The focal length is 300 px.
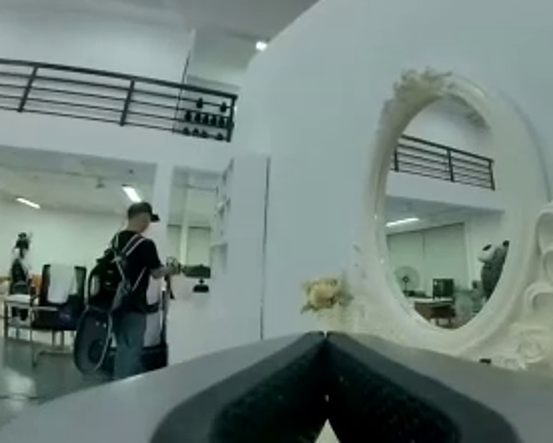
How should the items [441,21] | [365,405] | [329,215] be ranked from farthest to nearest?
[329,215] → [441,21] → [365,405]

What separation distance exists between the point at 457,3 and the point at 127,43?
480.6cm

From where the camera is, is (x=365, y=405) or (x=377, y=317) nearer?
(x=365, y=405)

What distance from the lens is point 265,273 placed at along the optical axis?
6.472 feet

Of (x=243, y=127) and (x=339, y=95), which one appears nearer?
(x=339, y=95)

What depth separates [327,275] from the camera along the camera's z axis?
1168 millimetres

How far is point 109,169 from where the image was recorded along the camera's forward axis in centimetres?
393.7

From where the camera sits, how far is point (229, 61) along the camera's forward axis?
480.1 centimetres

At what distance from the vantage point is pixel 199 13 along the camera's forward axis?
4.335 m

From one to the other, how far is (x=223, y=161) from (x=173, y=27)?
2.489m

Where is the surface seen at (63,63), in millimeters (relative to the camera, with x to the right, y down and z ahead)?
(-3047, -2076, 3522)

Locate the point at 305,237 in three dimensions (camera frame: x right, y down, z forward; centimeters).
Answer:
(13.2, 7.6, 139.7)

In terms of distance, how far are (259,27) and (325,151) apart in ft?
14.989

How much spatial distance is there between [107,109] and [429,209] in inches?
166.27

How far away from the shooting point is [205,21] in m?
4.470

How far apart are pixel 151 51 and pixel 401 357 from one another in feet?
16.858

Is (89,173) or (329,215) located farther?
(89,173)

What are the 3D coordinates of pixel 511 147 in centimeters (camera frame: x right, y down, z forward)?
(42.0, -12.6, 43.3)

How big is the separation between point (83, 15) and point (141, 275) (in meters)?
4.278

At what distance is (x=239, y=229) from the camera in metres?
2.032

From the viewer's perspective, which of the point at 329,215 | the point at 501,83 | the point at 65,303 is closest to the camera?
the point at 501,83

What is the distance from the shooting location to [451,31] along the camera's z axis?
2.001 feet

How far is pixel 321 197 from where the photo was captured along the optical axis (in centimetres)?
127.3
